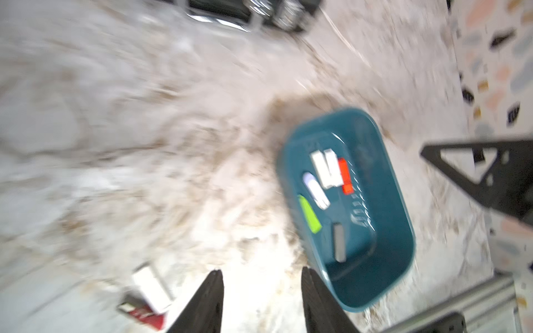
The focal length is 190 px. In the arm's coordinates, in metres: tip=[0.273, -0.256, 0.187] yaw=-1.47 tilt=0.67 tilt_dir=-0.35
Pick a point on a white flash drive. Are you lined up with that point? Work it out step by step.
White flash drive: at (151, 285)
Spot straight below the gripper: (222, 226)
Error right in the image ~ -0.082 m
Error up in the image ~ -0.059 m
Image right, in the arm's axes = (cos(yaw), sin(yaw)) = (cos(-1.47), sin(-1.47)) = (0.101, -0.995)
Image up, in the arm's axes = (-sin(yaw), cos(yaw)) = (0.995, 0.101)
Move = error right * image right + error up * image up = -0.082 * (0.101, -0.995) + (-0.059) * (0.995, 0.101) = (-0.067, 0.076) m
New position = tip + move = (0.273, -0.256) + (-0.067, 0.076) = (0.206, -0.180) m
Length of the move = sqrt((-0.067)**2 + 0.076**2) = 0.101 m
Lined up (within 0.02 m)? 0.101 >= 0.02, so no
